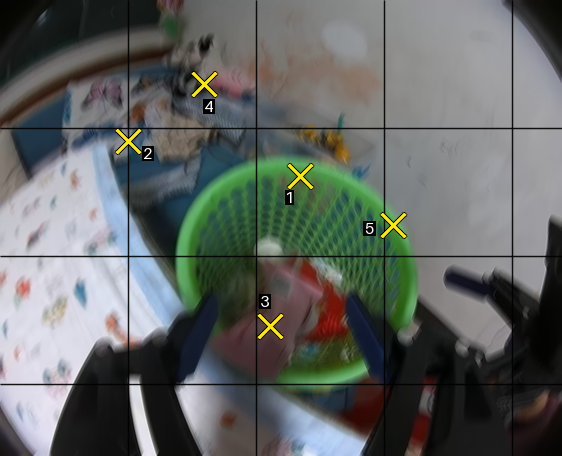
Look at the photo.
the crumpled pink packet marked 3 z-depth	0.163 m
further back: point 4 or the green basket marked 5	Point 4
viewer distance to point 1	0.290 m
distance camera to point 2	0.683 m
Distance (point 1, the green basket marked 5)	0.143 m
